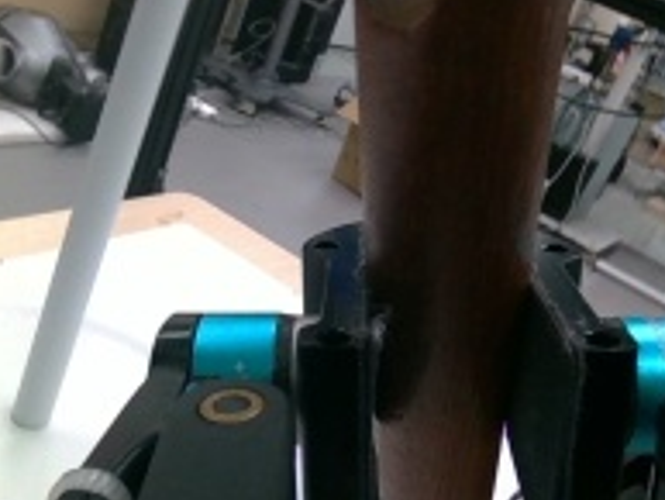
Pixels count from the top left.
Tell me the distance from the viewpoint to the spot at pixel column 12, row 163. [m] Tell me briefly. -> The camera is 2.16 m from the spot at pixel column 12, row 163.
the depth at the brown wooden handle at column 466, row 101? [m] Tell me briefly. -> It's 0.07 m away.
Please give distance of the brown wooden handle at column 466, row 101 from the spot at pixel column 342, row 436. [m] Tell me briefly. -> Around 0.04 m.
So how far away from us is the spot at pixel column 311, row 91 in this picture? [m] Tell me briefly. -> About 4.00 m.
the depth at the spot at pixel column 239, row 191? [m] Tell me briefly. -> It's roughly 2.63 m from the lens.
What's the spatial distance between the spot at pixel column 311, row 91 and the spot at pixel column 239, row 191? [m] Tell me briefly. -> The distance is about 1.53 m.
